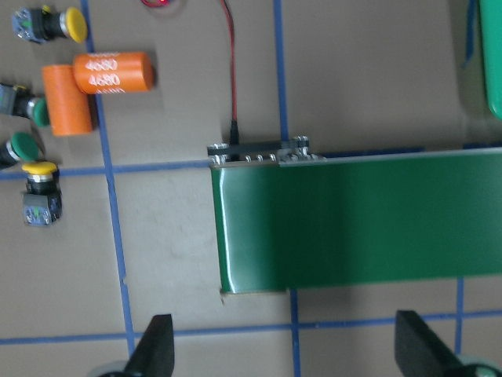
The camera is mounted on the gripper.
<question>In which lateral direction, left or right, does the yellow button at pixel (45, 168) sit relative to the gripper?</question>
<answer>Left.</answer>
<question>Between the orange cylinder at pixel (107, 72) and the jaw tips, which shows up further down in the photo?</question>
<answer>The jaw tips.</answer>
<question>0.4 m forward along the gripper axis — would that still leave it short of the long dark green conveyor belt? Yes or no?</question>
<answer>No.</answer>
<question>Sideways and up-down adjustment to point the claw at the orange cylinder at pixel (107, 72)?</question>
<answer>Left by 0.180 m / up by 0.160 m.</answer>
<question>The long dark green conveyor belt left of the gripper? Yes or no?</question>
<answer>No.</answer>
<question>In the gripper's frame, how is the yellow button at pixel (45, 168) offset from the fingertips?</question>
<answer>Left by 0.268 m / up by 0.051 m / forward by 0.289 m.</answer>
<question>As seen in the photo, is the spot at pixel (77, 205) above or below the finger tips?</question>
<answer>Above.</answer>
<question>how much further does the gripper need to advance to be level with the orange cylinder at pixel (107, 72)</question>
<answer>Around 0.269 m.</answer>
